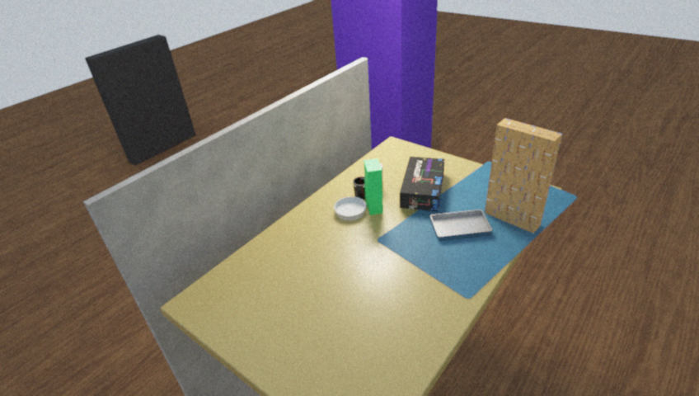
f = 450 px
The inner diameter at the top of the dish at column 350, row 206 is 8 cm.
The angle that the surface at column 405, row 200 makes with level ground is 90°.
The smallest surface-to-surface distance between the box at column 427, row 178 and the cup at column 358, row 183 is 9 cm.
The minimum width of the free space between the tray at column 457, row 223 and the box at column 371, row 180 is 13 cm.
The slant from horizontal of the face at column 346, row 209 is 0°.
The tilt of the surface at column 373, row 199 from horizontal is 89°.
